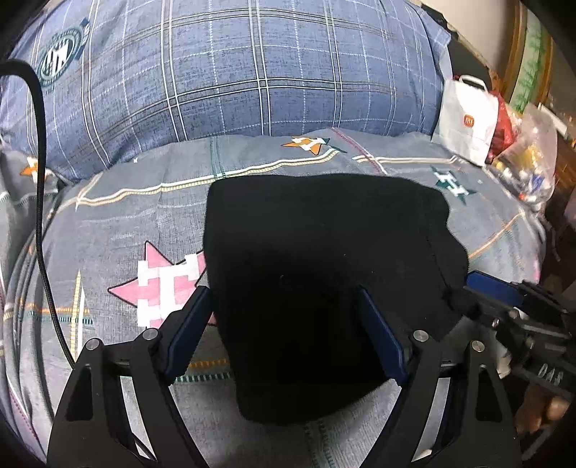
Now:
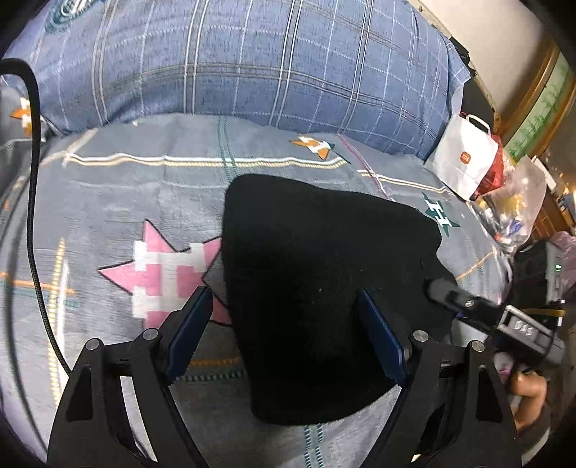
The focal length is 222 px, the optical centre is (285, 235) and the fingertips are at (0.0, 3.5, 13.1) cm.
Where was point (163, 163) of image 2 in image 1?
[160, 190]
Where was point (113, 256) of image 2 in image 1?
[120, 277]
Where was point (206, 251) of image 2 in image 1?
[199, 260]
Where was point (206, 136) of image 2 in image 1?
[199, 158]
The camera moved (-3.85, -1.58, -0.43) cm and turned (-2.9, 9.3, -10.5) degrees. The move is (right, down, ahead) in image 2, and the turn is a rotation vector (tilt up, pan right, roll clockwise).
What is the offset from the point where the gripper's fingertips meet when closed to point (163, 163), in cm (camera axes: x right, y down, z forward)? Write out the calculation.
In image 1: (160, 190)
Lens distortion: large, but it mostly cancels out here
Corrected for the turn = (160, 190) rotated by (2.9, -9.3, 10.5) degrees = (118, 144)
Disparity in x = 118 - 163 = -45 px
Pixels from centre = 118 - 285 = -167 px
Depth = (focal length * move right - pixels from centre * move ahead) / disparity = (222 * (-3.85) - (-167) * (-0.43)) / (-45) = (-854.7 - 71.81) / (-45) = -926.51 / (-45) = 20.6 cm
Right of the camera: about -13.3 cm
Down from the camera: about -7.9 cm
Offset = (right, down, depth) - fingertips = (-13.3, -7.9, 20.6) - (0.0, 3.5, 13.1) = (-13.3, -11.4, 7.5) cm
Between the fingers? no
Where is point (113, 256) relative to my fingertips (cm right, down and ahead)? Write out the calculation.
In image 1: (120, 277)
Lens distortion: too large to triangulate
Depth: about 13.2 cm
Right of the camera: about -13.2 cm
Down from the camera: about 1.6 cm
Offset = (right, down, depth) - fingertips = (-13.2, 1.6, 13.2) - (0.0, 3.5, 13.1) = (-13.2, -1.9, 0.1) cm
Between the fingers? no
